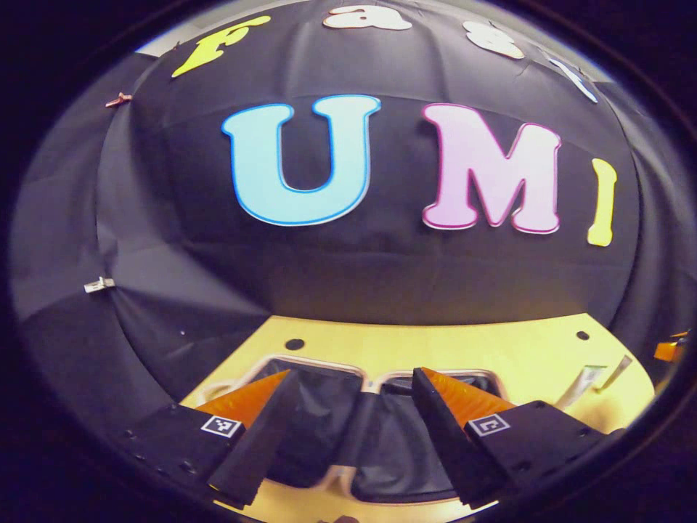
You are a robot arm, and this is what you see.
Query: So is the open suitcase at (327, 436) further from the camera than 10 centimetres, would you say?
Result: Yes
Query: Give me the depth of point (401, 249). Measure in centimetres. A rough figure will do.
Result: Point (401, 249) sits about 49 centimetres away.
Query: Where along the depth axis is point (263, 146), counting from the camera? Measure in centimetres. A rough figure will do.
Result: Its depth is about 40 centimetres.
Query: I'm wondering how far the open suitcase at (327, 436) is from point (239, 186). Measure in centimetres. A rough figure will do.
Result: They're about 55 centimetres apart.
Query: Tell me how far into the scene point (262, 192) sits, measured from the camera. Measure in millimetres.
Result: Roughly 447 millimetres from the viewpoint.
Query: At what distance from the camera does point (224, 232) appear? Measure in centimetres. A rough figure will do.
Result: Somewhere near 52 centimetres.
